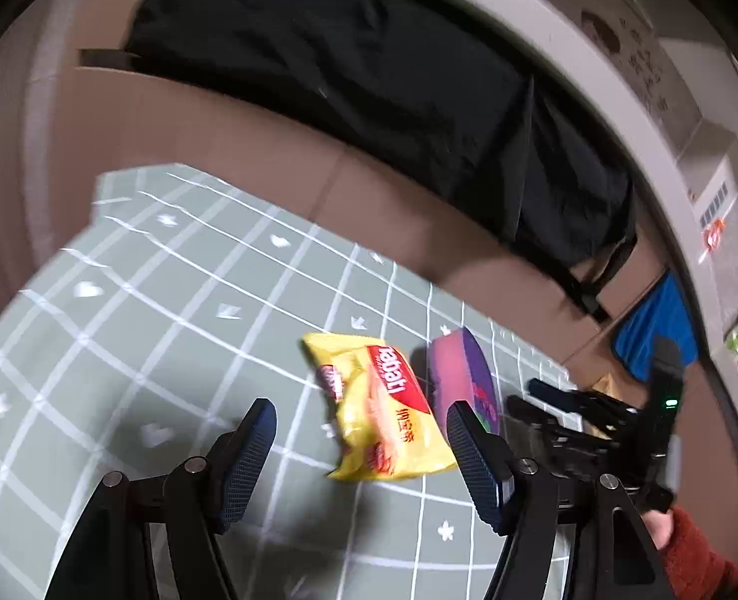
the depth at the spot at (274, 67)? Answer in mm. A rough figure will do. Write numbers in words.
Two hundred eight millimetres.
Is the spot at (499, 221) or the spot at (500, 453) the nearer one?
The spot at (500, 453).
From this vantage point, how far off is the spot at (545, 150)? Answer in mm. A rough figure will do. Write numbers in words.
Two hundred forty millimetres.
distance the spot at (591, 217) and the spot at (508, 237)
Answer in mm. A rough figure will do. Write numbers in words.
One hundred twenty-nine millimetres.
